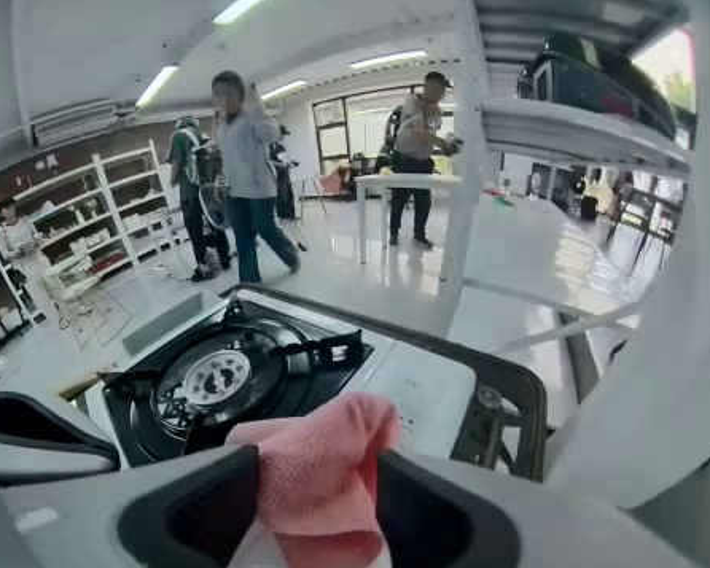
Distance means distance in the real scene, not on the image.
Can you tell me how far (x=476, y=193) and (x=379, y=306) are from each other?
1.264 meters

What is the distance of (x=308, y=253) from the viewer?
105.64 inches

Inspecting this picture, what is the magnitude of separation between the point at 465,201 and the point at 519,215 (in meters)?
1.050

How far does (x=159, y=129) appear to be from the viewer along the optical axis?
3162 millimetres

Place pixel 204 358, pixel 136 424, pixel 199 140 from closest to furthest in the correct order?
pixel 136 424
pixel 204 358
pixel 199 140

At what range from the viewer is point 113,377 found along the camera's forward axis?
15.9 centimetres

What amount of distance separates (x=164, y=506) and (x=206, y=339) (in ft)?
0.783

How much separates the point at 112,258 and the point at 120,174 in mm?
1419

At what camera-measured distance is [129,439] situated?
0.117 meters

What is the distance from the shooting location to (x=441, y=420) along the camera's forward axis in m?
0.149

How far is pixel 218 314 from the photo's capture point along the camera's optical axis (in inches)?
11.12

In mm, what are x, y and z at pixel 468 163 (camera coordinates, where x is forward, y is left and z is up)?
(481, -241, 258)

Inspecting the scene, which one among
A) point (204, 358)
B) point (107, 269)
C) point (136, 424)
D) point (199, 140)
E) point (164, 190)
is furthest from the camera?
point (164, 190)

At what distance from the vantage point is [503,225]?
1089 millimetres

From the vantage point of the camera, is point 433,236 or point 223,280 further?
point 433,236

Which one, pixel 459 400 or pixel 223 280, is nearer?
pixel 459 400

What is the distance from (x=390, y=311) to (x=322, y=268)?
0.933m

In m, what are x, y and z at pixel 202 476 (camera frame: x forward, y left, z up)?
(0.046, 0.043, -0.055)

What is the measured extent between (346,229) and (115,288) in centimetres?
336.1

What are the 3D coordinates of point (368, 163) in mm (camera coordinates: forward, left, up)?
(5110, -335, 2629)

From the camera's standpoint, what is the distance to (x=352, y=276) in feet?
7.040

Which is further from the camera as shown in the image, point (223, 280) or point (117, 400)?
point (223, 280)

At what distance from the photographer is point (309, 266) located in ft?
7.801
